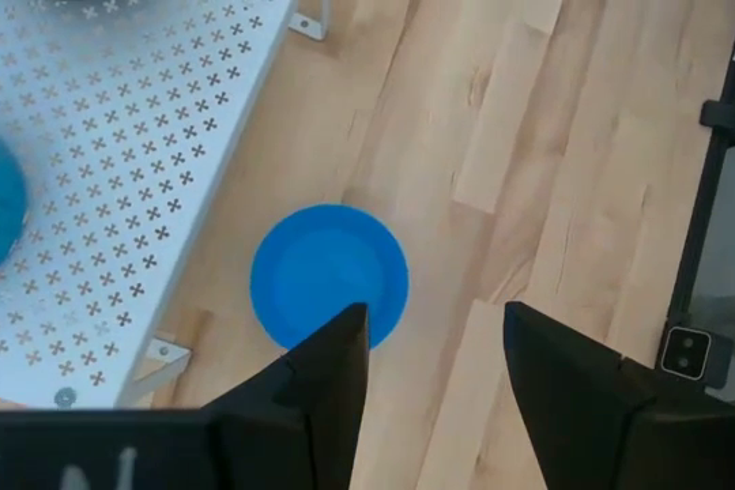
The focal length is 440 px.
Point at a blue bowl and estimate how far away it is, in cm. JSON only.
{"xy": [331, 264], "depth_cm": 37.8}
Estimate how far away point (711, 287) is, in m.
0.442
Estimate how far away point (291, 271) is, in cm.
37.2
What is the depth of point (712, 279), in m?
0.443
